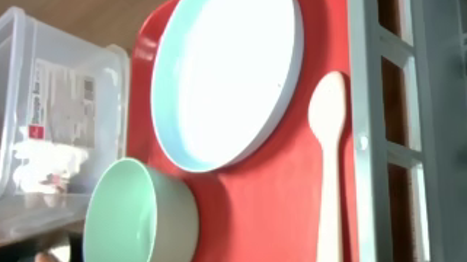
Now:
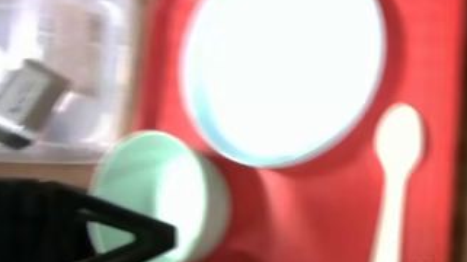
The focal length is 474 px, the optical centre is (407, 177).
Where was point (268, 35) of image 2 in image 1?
[217, 51]
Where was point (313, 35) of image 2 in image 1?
[250, 37]
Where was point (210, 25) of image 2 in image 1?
[172, 57]
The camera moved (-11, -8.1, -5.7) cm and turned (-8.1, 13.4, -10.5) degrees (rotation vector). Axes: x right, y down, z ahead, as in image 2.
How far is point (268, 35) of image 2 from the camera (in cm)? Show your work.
In image 1: (217, 51)
Lens distortion: small
Without the rotation = (217, 51) rotated by (8.1, -13.4, 10.5) degrees = (96, -98)
Shift in x = 96 - 268 = -172 px
Pixels from centre = 96 - 407 = -311 px
Depth = (focal length * move right - pixels from centre * move ahead) / shift = (474 * (-11) - (-311) * (-5.7)) / (-172) = (-5214 - 1772.7) / (-172) = -6986.7 / (-172) = 40.6 cm
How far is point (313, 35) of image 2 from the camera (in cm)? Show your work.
In image 1: (250, 37)
Lens distortion: small
Without the rotation = (250, 37) rotated by (8.1, -13.4, 10.5) degrees = (141, -103)
Shift in x = 141 - 313 = -172 px
Pixels from centre = 141 - 407 = -266 px
Depth = (focal length * move right - pixels from centre * move ahead) / shift = (474 * (-11) - (-266) * (-5.7)) / (-172) = (-5214 - 1516.2) / (-172) = -6730.2 / (-172) = 39.1 cm
